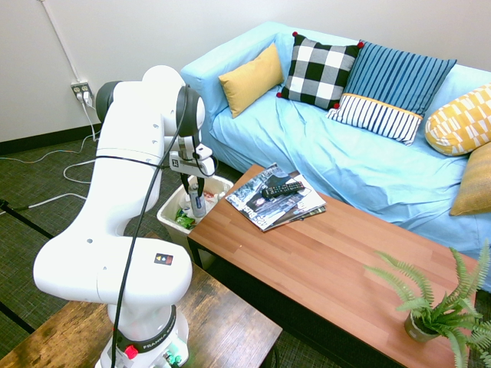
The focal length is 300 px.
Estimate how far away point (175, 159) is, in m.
1.181
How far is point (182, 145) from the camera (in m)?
0.994
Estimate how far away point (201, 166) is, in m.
1.120
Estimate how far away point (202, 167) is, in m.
1.116
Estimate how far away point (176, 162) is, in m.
1.180
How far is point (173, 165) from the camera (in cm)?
119.6
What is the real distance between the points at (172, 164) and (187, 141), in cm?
24.1
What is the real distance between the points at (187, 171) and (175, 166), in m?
0.063
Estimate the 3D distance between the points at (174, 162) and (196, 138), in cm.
23.3
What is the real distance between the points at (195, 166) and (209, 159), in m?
0.065
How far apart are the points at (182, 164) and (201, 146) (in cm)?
11.2
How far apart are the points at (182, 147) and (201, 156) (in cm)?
9.4
